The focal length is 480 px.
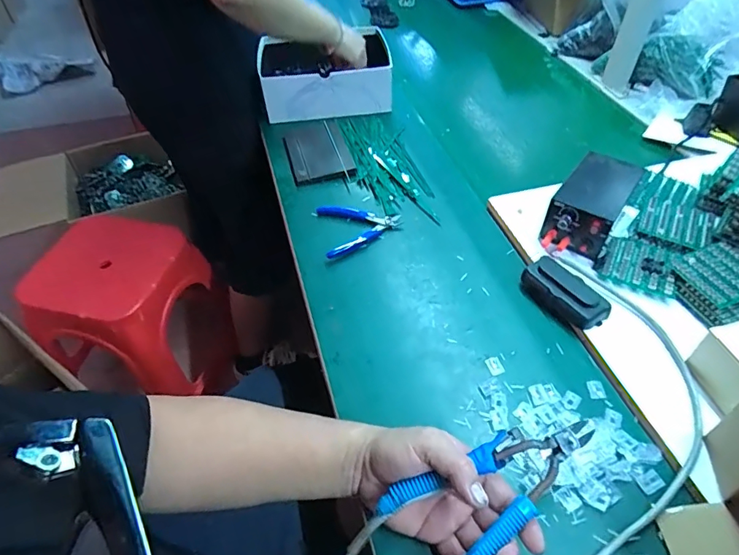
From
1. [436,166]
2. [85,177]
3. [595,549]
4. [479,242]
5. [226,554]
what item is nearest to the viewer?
[595,549]

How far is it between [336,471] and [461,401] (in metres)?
0.164

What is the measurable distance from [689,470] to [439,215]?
430 mm

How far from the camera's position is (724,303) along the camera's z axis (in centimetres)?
55.4

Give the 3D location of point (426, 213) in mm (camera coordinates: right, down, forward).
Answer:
(88, -97, 728)

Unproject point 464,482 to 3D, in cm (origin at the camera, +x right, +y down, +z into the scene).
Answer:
(7.4, 15.9, 36.8)

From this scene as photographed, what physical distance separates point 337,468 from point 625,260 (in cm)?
45.3

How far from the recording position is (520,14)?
4.380ft

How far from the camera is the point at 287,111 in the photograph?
0.915 meters

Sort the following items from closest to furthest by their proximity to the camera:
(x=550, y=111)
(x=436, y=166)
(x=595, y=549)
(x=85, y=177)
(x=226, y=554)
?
1. (x=595, y=549)
2. (x=226, y=554)
3. (x=436, y=166)
4. (x=550, y=111)
5. (x=85, y=177)

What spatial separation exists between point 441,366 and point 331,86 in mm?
587

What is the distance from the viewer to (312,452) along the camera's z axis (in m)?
0.429

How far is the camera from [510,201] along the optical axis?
72.2 cm

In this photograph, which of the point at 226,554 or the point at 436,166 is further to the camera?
the point at 436,166

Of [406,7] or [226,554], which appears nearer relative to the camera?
[226,554]

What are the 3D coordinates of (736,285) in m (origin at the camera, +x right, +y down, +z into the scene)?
(0.432, 0.010, 0.561)

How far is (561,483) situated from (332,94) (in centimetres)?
74.2

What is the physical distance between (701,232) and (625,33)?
50.6 cm

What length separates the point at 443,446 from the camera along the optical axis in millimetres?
388

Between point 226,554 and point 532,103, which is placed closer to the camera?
point 226,554

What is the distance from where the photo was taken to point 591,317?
1.825 feet

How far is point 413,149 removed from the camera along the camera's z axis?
2.815 ft

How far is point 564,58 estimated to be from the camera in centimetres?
110.0
